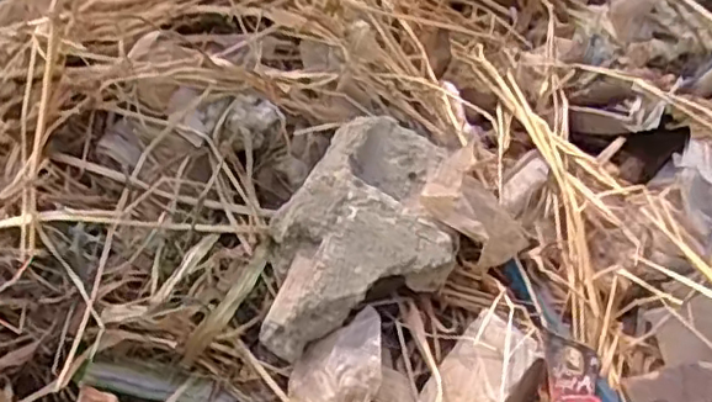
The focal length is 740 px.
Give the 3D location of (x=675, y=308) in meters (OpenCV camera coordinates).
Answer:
(0.324, 0.109, 0.752)

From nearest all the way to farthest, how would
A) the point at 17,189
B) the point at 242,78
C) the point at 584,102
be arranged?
the point at 17,189
the point at 242,78
the point at 584,102

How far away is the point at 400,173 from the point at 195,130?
0.23 metres

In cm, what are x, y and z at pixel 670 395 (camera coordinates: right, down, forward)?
(31.0, 19.1, 73.1)

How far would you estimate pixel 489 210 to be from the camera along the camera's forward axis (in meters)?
0.80

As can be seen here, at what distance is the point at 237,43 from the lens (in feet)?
2.85

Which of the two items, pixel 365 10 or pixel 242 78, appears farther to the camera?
pixel 365 10

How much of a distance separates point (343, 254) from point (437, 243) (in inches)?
3.90

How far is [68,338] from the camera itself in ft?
2.41

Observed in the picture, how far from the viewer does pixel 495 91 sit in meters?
0.95

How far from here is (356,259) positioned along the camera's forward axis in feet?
2.43

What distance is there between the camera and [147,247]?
2.521ft

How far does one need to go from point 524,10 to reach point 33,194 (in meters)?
0.82

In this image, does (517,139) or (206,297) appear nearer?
(206,297)

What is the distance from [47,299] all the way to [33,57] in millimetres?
242

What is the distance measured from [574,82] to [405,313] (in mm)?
384

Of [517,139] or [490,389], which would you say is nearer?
[490,389]

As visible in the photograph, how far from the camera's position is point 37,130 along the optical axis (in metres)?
0.71

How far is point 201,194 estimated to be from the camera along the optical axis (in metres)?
0.81

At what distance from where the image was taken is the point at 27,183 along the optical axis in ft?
2.33

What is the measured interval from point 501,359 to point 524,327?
5.5cm

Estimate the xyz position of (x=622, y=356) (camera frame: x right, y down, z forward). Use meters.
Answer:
(0.285, 0.167, 0.793)

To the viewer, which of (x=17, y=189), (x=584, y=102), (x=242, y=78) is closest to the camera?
(x=17, y=189)
